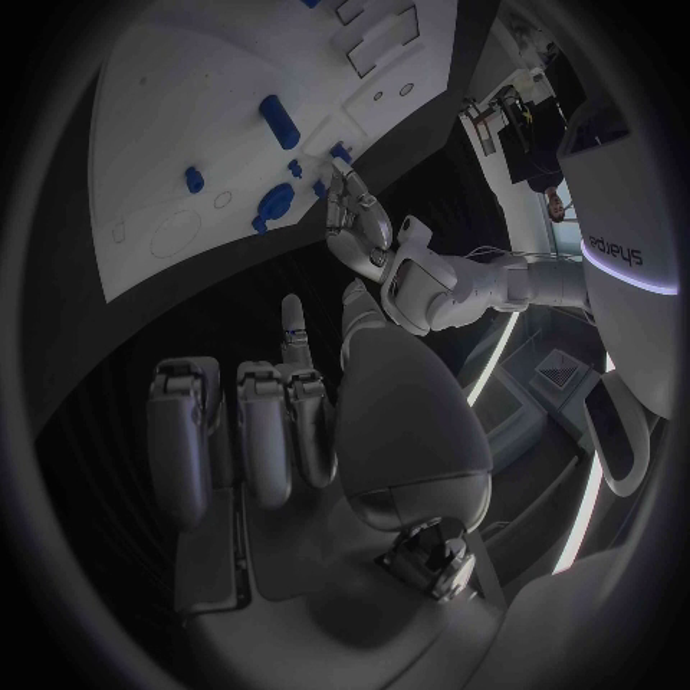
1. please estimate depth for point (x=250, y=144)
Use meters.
Approx. 0.124 meters
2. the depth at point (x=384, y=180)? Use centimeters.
Approx. 55.5 centimeters
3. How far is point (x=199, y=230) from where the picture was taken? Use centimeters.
Approx. 18.1 centimeters
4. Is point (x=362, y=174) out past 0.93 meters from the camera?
No
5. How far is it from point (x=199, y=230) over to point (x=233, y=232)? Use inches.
Approx. 2.8 inches
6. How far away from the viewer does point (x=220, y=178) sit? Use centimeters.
Approx. 13.4 centimeters
